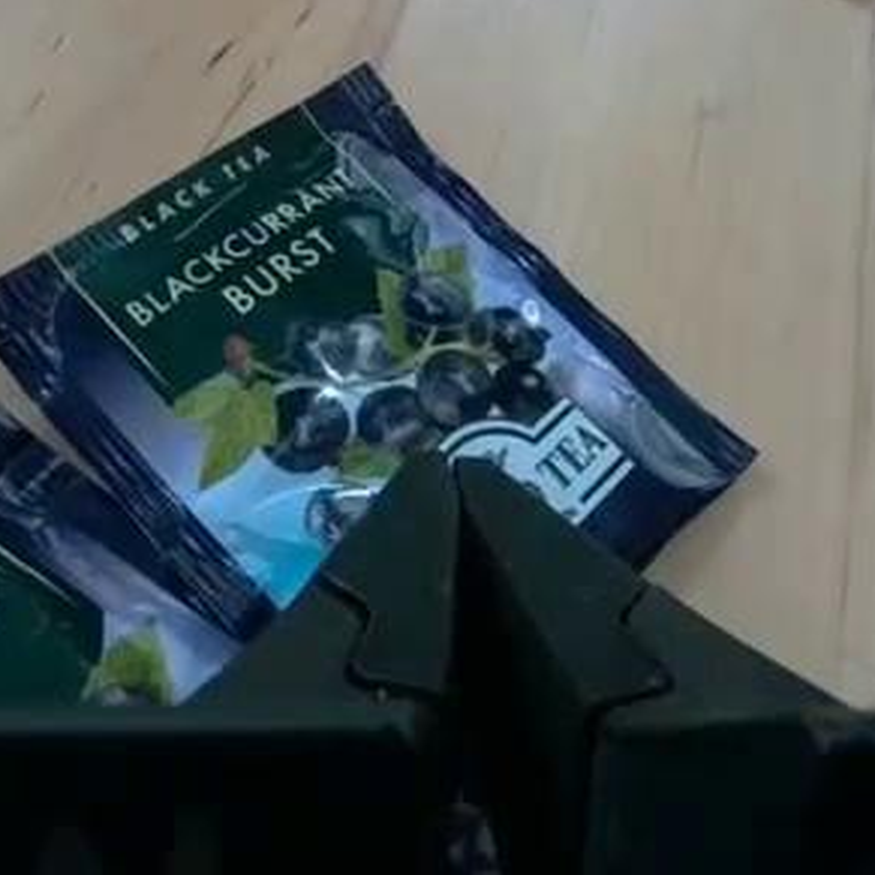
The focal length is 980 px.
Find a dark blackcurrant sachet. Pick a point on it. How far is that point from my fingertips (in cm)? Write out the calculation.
Where the fingertips would meet: at (464, 511), depth: about 11.0 cm
Dark blackcurrant sachet: at (302, 323), depth: about 9.5 cm
Forward = object depth - fingertip depth = 9.5 - 11.0 = -1.5 cm
Right of the fingertips: about -1.7 cm
Down from the fingertips: about -2.1 cm
Straight-line distance = sqrt(forward^2 + right^2 + down^2) = sqrt((-1.5)^2 + (-1.7)^2 + (-2.1)^2) = 3.1 cm
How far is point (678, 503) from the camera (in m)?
0.09
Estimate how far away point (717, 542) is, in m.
0.09
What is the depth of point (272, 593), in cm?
8.3
